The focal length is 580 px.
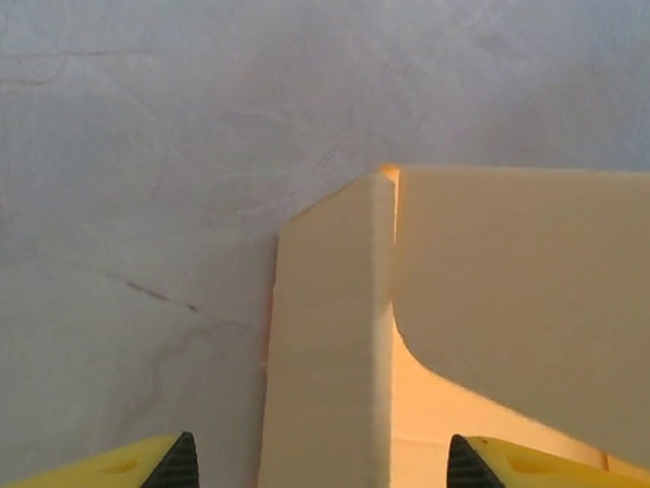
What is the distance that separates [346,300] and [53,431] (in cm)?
6.2

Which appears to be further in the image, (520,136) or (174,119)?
(520,136)

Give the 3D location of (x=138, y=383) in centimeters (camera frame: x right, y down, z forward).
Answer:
(-4.0, 3.0, 12.1)

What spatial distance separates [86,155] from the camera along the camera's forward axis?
0.419 ft

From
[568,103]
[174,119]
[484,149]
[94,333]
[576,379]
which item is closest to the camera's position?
[576,379]

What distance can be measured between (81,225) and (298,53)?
88mm

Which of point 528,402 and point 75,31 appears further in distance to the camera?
point 75,31

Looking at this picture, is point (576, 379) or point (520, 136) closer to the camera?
point (576, 379)

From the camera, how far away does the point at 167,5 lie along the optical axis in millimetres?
152

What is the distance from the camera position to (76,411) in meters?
0.113

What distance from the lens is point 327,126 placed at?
6.92 inches

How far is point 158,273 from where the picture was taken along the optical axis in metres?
0.131

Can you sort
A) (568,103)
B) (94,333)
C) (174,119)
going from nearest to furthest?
(94,333), (174,119), (568,103)

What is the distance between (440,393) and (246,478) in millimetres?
69

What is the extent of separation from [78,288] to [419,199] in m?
0.073

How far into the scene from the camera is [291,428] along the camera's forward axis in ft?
0.405

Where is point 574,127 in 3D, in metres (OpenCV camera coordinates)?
(0.119, -0.055, 0.275)

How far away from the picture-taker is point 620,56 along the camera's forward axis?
0.336m

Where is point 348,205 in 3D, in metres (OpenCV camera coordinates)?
(0.005, -0.008, 0.121)

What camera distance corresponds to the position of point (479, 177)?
10.4cm

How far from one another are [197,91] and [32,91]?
1.60 inches

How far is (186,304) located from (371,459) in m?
0.058

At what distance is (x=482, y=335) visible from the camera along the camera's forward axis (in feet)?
0.319
